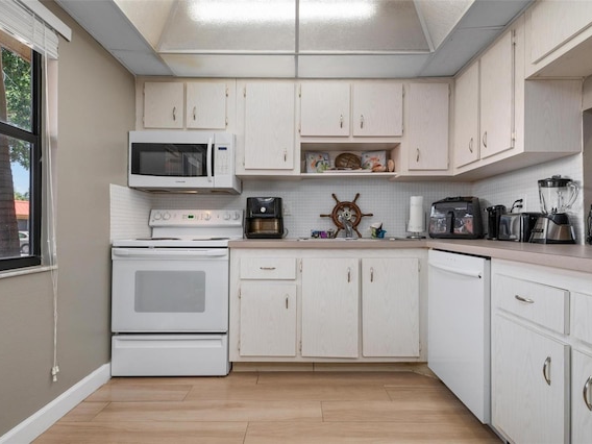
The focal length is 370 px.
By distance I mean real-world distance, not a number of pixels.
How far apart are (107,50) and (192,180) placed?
96 centimetres

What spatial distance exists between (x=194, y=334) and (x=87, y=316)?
0.64 meters

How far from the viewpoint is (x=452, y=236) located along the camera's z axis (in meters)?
2.62

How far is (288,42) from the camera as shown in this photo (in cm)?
234

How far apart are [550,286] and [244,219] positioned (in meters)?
2.16

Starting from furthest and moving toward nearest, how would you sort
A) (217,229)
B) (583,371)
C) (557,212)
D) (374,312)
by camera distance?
(217,229), (374,312), (557,212), (583,371)

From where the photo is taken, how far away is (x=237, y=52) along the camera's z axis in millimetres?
2376

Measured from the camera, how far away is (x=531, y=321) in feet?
4.46

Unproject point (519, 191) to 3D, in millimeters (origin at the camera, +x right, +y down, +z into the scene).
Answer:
(1461, -201, 2413)

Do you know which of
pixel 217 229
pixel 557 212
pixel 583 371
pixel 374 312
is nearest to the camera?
pixel 583 371

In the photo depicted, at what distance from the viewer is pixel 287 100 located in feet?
8.90

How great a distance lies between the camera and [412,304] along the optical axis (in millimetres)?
2409

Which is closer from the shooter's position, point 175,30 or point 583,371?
point 583,371

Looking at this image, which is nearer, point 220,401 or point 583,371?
point 583,371

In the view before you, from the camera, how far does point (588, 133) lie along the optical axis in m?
1.89

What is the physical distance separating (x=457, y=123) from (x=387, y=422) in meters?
2.02

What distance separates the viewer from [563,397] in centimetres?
118

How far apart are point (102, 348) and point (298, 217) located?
1656 millimetres

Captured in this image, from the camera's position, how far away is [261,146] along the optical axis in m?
2.71

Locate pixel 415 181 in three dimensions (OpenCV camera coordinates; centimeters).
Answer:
(97, -33, 301)

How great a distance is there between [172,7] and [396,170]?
189 centimetres

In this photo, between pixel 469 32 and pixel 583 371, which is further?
pixel 469 32

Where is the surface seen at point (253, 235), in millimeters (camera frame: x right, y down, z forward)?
(-317, 97, 2757)
